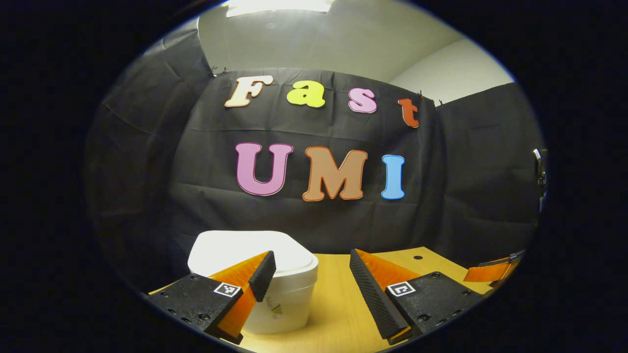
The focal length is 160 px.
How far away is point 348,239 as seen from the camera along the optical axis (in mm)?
772

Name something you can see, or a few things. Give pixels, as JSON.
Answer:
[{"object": "white desktop bin", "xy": [274, 293]}]

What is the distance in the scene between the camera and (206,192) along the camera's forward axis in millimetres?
672

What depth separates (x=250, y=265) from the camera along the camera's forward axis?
0.105 metres

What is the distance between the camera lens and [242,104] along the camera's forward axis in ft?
2.399

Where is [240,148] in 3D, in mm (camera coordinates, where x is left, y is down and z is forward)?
(370, -165, 703)

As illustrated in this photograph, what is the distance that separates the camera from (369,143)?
79.2 centimetres

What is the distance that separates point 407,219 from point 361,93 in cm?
91.4

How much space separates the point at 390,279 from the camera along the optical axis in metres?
0.077

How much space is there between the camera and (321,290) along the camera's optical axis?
0.389 m

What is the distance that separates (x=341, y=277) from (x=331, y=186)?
48.0 cm

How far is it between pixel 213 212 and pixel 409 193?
3.596 feet

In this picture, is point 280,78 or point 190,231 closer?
point 190,231

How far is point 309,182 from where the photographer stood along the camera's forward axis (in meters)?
0.748

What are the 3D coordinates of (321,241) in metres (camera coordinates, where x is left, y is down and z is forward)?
(-0.037, 0.380, 0.755)

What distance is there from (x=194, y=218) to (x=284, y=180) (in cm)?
59.5

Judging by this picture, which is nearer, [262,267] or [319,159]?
[262,267]

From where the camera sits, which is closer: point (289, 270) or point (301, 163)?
point (289, 270)
